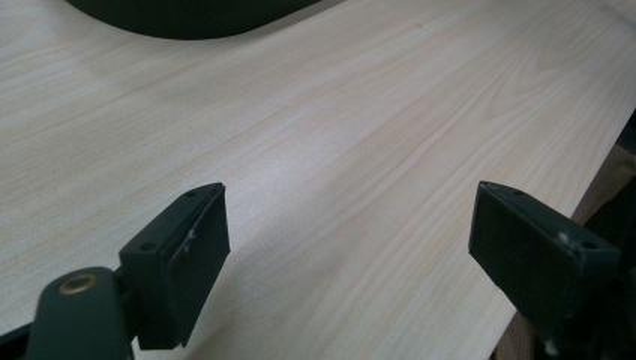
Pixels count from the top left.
**Question:** What's the z-distance of the surface at [279, 284] from the camera? A rough figure will do.
**Answer:** 5 inches.

**Question:** What distance is the surface at [111, 134] from the camera at? A rough figure will do.
**Answer:** 6 inches.

**Question:** How far into the scene is the surface at [102, 144], counting from the camera? A rough figure will do.
**Answer:** 5 inches.

**Question:** Can you tell how far the surface at [201, 38] is from the camera? A rough figure will do.
**Answer:** 7 inches.

**Question:** Depth estimate for the surface at [495, 320], please. A rough figure will do.
**Answer:** 6 inches.

